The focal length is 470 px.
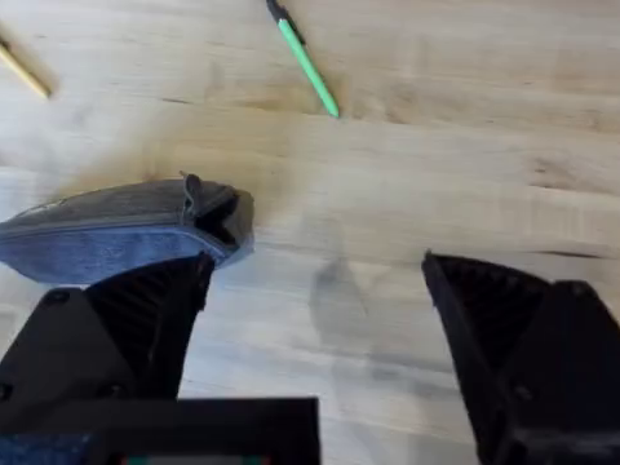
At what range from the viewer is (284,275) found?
46.2 cm

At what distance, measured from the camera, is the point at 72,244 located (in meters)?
0.412

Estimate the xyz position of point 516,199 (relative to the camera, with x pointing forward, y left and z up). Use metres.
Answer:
(0.440, -0.192, 0.031)

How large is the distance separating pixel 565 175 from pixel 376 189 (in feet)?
0.569

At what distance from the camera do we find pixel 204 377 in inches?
18.25

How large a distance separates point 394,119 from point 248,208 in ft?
0.552

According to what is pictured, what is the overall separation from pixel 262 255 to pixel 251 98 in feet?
0.526

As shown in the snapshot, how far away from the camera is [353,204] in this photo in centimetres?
45.9

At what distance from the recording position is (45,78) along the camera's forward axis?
0.513 m

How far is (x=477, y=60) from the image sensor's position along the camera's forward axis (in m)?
0.456

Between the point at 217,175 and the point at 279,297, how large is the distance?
0.139m

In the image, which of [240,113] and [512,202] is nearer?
[512,202]

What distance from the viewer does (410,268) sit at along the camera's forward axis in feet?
1.466

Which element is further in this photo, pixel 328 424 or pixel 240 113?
pixel 240 113

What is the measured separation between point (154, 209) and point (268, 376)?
19.1 cm

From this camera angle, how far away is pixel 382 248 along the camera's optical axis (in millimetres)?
452

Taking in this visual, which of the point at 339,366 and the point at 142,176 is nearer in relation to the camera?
the point at 339,366

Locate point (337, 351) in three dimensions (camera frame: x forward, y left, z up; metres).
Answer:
(0.450, -0.026, -0.113)

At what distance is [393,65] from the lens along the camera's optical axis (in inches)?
18.34

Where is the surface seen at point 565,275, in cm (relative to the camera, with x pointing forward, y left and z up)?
(42.9, -23.2, -3.9)

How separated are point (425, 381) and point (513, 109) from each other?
27.0cm
